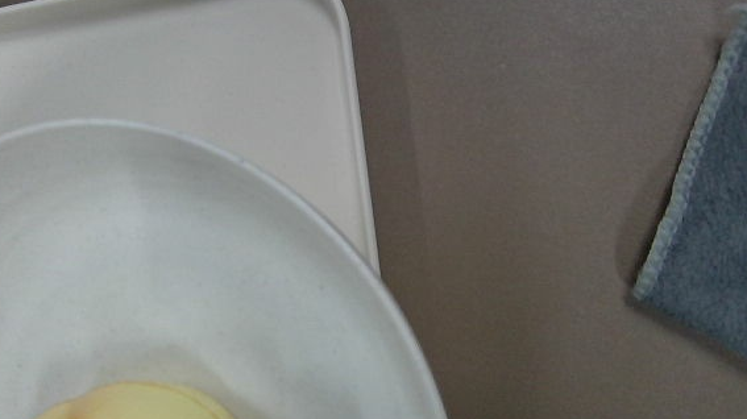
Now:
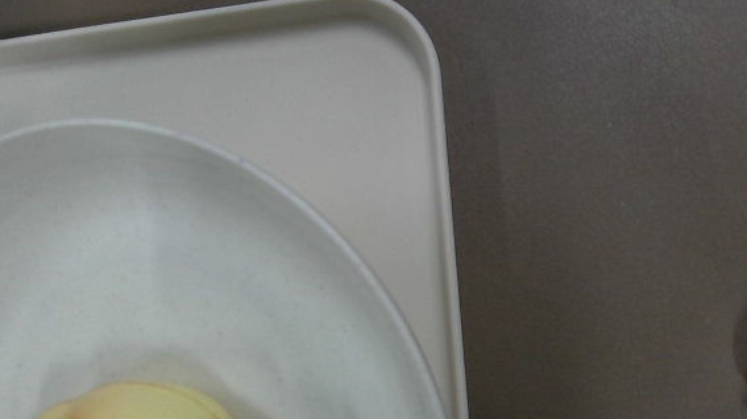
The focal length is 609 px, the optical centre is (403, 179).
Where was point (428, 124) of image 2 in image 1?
[344, 74]
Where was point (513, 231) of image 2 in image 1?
[422, 166]
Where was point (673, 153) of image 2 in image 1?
[559, 88]
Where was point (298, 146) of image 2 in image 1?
[230, 101]
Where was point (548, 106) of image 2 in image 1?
[449, 52]
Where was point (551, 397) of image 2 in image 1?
[460, 309]
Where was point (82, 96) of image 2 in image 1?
[33, 66]
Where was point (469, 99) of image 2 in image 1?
[379, 49]
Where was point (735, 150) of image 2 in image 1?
[612, 83]
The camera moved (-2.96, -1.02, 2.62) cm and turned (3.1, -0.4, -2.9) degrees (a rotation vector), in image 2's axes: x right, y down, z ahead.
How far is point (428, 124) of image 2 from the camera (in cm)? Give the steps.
In image 1: (344, 74)
Lens distortion: small
Without the rotation = (344, 74) rotated by (-3.1, 0.4, 2.9) degrees = (353, 105)
Parallax in x = 353 − 428 = -75 px
Pixels from centre = 353 − 403 = -50 px
Depth = (focal length × move right − pixels from centre × move ahead) / parallax = (609 × (-2.96) − (-50) × 2.62) / (-75) = (-1802.64 − (-131)) / (-75) = -1671.64 / (-75) = 22.3 cm
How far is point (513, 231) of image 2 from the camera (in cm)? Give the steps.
In image 1: (422, 166)
Lens distortion: small
Without the rotation = (422, 166) rotated by (-3.1, 0.4, 2.9) degrees = (426, 200)
Parallax in x = 426 − 513 = -87 px
Pixels from centre = 426 − 403 = 23 px
Depth = (focal length × move right − pixels from centre × move ahead) / parallax = (609 × (-2.96) − 23 × 2.62) / (-87) = (-1802.64 − 60.26) / (-87) = -1862.9 / (-87) = 21.4 cm
